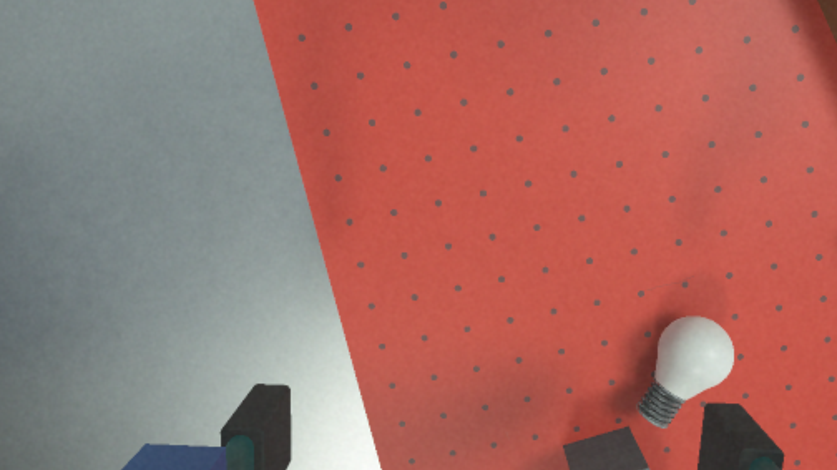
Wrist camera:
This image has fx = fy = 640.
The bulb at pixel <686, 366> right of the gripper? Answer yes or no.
Yes.
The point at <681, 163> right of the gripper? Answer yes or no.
Yes.
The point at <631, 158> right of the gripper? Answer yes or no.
Yes.
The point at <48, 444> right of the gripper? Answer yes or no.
No.
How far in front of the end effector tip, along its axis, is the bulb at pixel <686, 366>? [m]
Around 0.037 meters.
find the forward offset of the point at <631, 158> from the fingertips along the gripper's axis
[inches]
Around 2.2 inches.
